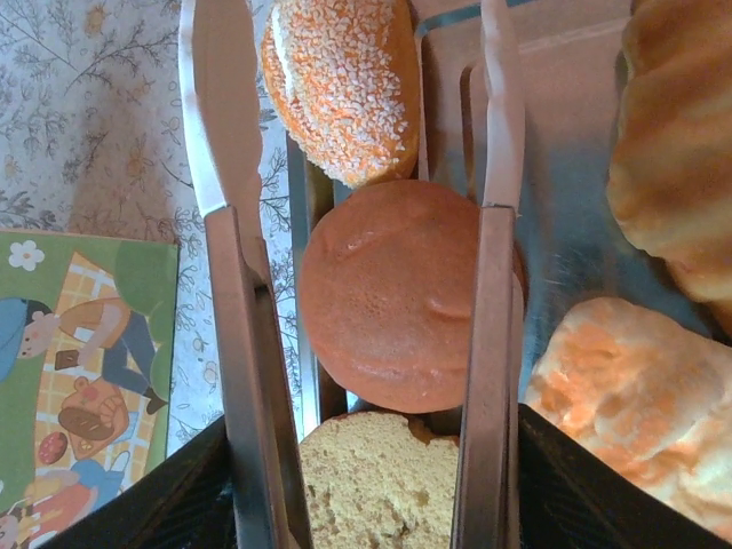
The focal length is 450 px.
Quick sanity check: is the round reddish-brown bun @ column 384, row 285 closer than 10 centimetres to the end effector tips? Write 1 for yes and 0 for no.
1
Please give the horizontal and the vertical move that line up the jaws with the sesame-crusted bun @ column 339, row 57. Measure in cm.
Slide 1.3 centimetres to the left and 7.1 centimetres up.
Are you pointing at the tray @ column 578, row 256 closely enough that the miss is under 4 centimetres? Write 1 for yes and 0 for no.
0
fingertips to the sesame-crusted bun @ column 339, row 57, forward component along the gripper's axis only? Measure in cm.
Roughly 11.1 centimetres.
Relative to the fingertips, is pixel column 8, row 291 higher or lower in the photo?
In the photo, pixel column 8, row 291 appears higher than the fingertips.
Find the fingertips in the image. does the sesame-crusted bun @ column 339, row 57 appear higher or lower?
The sesame-crusted bun @ column 339, row 57 is higher in the image.
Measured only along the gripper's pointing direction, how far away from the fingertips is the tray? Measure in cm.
Still 9.2 centimetres.
